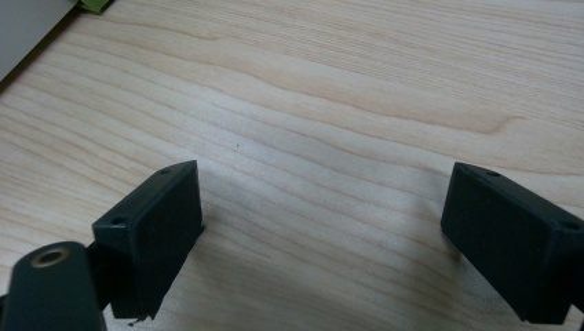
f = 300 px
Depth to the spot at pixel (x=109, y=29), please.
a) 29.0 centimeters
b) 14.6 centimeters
b
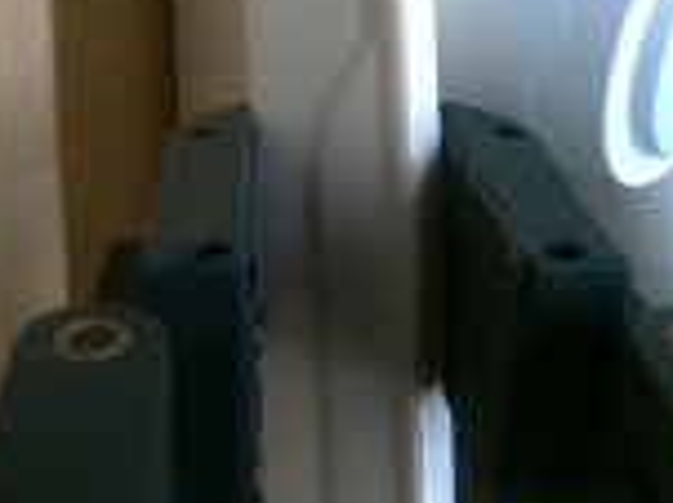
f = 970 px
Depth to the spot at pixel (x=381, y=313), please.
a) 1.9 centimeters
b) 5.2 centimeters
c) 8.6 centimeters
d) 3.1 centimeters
c
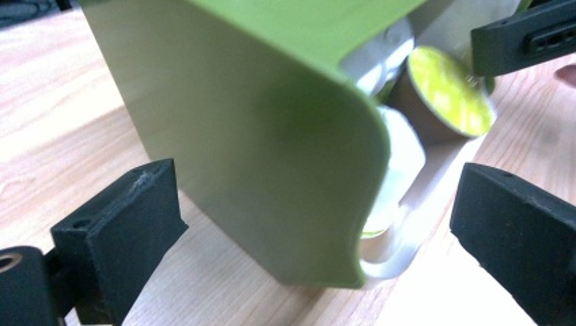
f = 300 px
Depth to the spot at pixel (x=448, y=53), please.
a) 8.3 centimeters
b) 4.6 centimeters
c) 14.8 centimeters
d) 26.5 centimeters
c
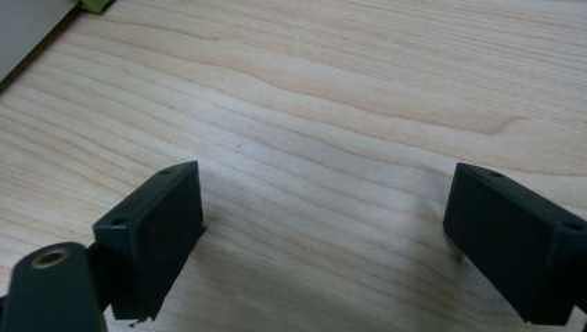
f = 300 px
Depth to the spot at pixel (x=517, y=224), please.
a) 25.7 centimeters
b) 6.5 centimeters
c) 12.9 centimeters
b
